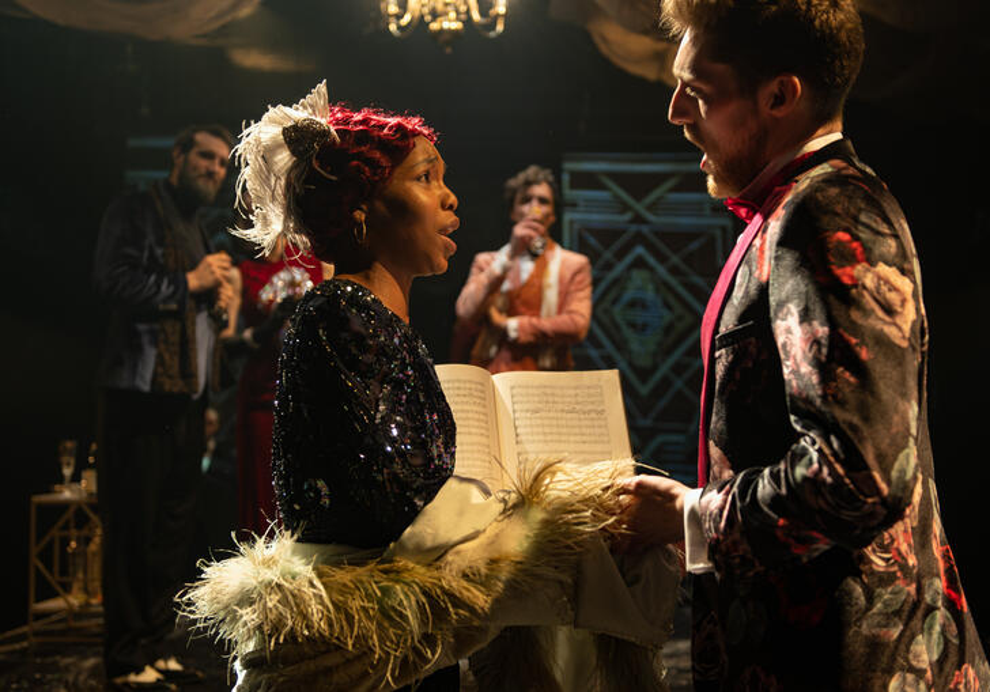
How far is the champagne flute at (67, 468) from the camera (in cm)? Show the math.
Endpoints: (68, 439), (65, 491)
Real size: about 30.4 cm
Size in the image = sqrt((68 - 65)^2 + (491 - 439)^2) = 52 px
Focal length: about 880 px
Depth = focal length * real size / size in the image = 880 * 30.4 / 52 = 514.5 cm
